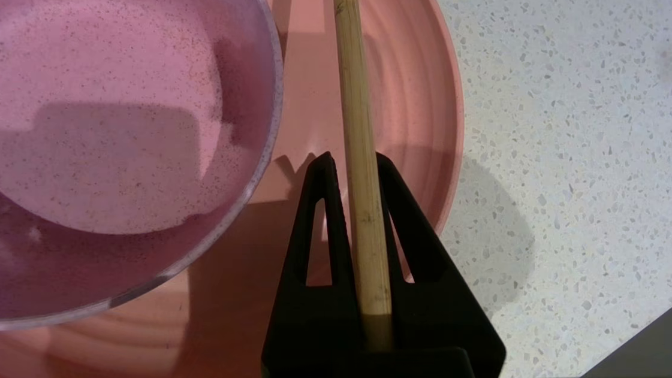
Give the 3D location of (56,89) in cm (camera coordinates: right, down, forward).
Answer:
(-10.1, -3.6, 13.4)

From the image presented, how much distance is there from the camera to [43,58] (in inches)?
5.27

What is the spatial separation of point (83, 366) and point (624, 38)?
0.31 meters

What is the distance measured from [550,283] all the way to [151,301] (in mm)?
179

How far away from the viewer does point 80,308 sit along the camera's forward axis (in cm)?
8.6

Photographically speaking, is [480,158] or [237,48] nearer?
[237,48]

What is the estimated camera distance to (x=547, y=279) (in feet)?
0.63

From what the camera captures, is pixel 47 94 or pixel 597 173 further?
pixel 597 173

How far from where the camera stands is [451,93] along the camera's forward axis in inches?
6.21

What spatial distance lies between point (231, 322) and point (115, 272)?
0.147ft

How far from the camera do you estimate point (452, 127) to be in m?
0.16

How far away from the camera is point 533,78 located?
0.21m

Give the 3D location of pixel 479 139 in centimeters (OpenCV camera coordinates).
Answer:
(6.9, -2.4, 19.2)

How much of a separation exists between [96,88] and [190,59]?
36 mm

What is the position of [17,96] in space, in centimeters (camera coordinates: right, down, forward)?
(-11.3, -3.3, 13.1)

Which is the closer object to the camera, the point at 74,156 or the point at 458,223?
the point at 74,156

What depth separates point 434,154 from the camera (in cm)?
15.8

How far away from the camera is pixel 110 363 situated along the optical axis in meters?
0.12

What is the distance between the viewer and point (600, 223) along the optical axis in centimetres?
20.7

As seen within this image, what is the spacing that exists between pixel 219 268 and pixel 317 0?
121 millimetres

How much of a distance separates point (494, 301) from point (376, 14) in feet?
0.46
